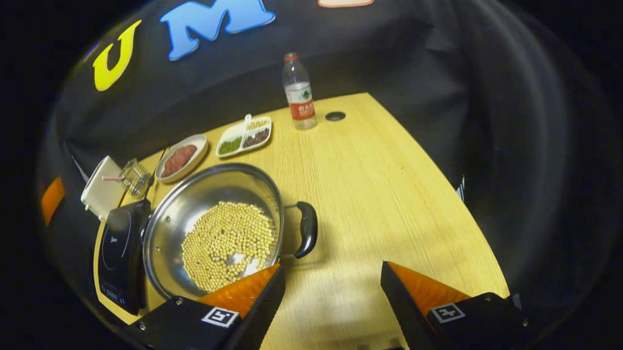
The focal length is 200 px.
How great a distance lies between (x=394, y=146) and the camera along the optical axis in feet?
1.234

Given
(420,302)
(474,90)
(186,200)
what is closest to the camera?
(420,302)

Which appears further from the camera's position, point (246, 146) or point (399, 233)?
point (246, 146)

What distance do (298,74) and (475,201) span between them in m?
0.728

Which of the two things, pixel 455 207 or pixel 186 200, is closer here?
pixel 455 207

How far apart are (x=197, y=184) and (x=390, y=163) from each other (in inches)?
14.49

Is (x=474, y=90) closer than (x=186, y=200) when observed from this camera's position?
No

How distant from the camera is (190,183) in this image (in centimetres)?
32.3

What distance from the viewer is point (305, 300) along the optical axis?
19.6 cm

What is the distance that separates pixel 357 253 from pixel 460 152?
0.621m

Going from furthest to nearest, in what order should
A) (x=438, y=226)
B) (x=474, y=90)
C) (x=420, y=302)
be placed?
(x=474, y=90) → (x=438, y=226) → (x=420, y=302)

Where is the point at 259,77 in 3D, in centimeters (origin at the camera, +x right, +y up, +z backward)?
(-16.5, 34.1, -51.9)

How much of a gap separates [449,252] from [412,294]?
0.583 feet

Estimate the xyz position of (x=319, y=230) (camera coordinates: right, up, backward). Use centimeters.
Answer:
(1.1, -9.1, -27.2)

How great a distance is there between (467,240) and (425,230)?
0.071 metres

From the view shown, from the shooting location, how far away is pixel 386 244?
9.18 inches

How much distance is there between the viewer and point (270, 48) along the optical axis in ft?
1.473

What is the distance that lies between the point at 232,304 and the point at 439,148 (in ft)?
2.504

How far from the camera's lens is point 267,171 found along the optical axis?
0.404m

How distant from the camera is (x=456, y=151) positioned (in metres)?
0.567

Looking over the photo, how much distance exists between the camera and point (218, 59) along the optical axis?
444mm

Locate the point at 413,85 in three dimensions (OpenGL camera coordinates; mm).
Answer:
(324, 343, -516)

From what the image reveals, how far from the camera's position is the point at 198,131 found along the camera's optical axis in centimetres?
62.8
